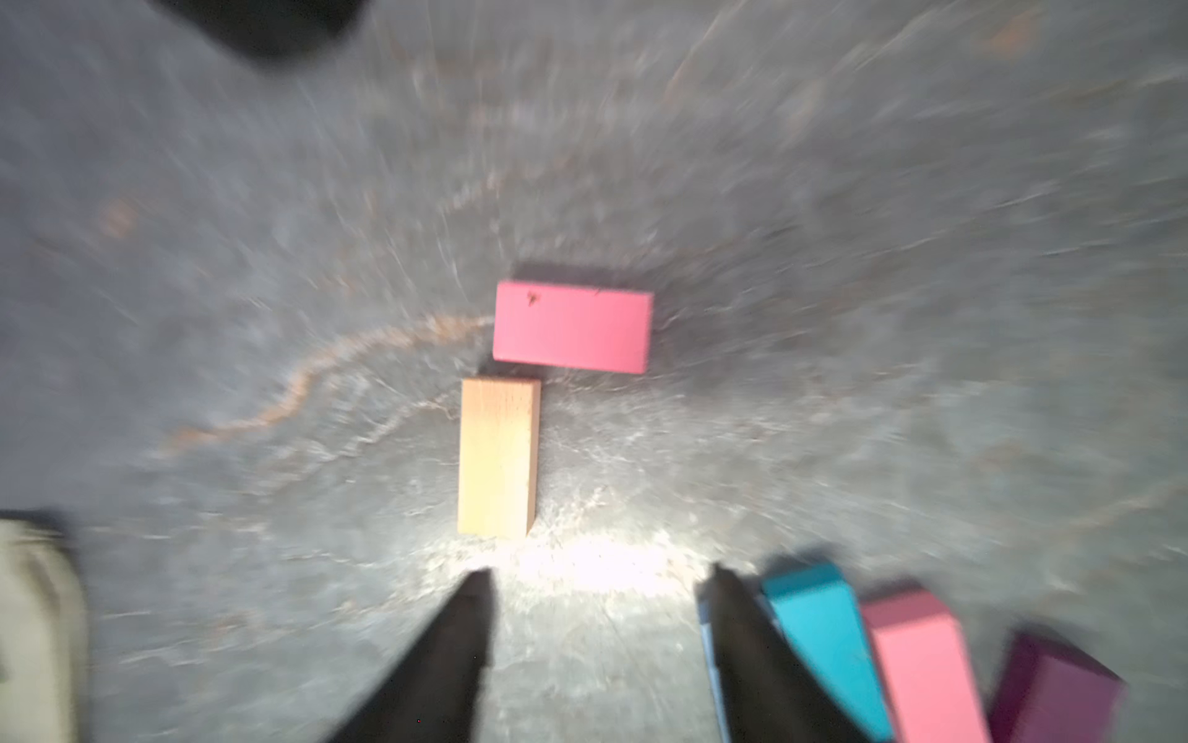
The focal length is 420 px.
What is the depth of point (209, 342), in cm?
19.1
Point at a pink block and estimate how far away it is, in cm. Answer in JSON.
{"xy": [572, 327], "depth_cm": 16.1}
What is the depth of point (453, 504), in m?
0.18
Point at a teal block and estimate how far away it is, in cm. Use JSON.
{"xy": [823, 643], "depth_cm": 16.1}
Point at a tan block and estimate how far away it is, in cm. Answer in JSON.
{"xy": [497, 457], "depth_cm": 16.8}
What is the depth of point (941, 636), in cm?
15.6
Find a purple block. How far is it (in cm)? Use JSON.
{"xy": [1054, 695], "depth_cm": 15.4}
